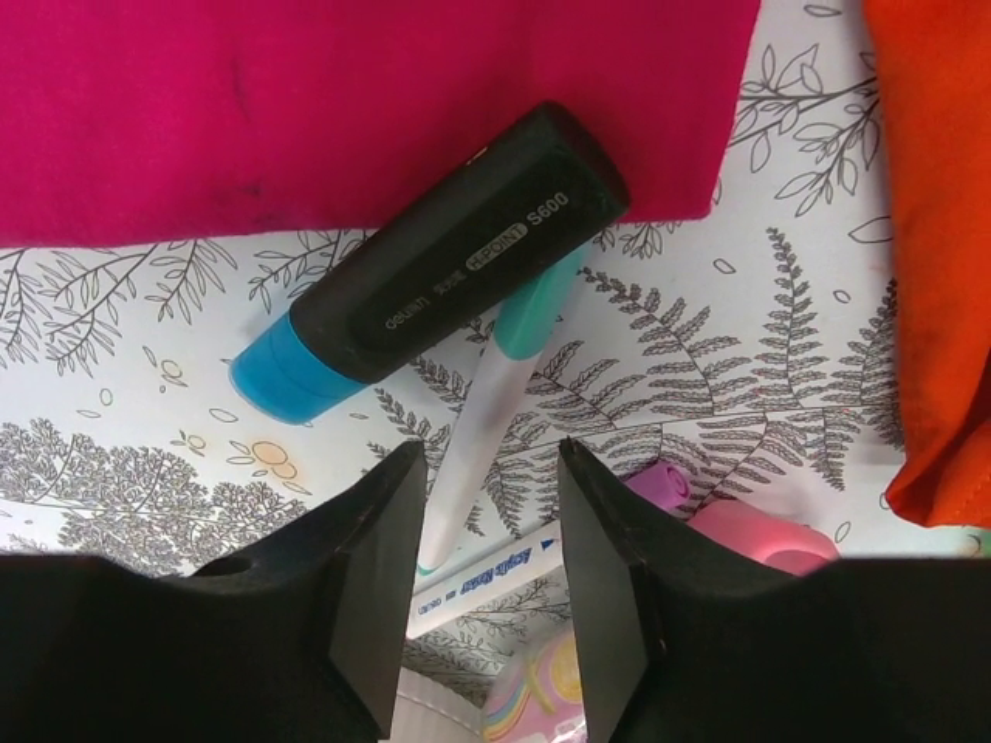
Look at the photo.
If the left half of the photo were blacked out, could you still see the part of the orange cloth at <934, 42>?
yes

In a left-right mirrored copy of this photo, which side shows the magenta cloth at <171, 119>, right or left?
right

